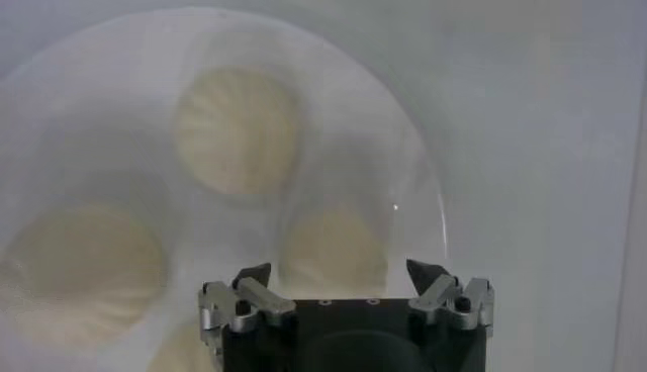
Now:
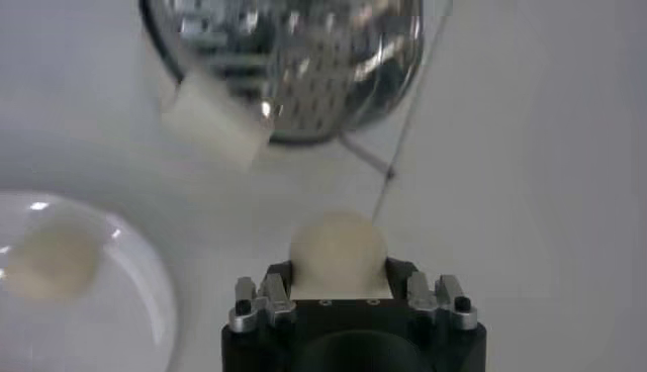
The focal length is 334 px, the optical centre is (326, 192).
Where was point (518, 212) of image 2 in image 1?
out of view
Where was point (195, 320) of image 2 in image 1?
[440, 218]
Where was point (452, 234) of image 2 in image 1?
out of view
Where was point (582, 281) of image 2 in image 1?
out of view
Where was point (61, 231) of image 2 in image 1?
[222, 104]
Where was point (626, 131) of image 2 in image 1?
out of view
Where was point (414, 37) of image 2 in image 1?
out of view
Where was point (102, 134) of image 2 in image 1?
out of view
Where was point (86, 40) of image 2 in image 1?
out of view
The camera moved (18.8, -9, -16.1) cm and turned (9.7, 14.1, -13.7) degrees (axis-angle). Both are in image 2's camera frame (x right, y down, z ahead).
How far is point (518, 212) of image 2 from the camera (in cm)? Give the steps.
Match in image 1: out of view, so can't triangulate
Depth ≈ 46.5 cm
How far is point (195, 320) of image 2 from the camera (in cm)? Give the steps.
Match in image 1: (440, 218)
Lens distortion: small
Without the rotation = (440, 218) rotated by (-9.7, -14.1, 13.7) degrees = (341, 290)
Shift in x = 341 − 195 = 146 px
Pixels from centre = 341 − 326 = 15 px
Depth = (focal length × move right − pixels from centre × move ahead) / shift = (334 × 18.8 − 15 × (-16.1)) / 146 = (6279.2 − (-241.5)) / 146 = 6520.7 / 146 = 44.7 cm
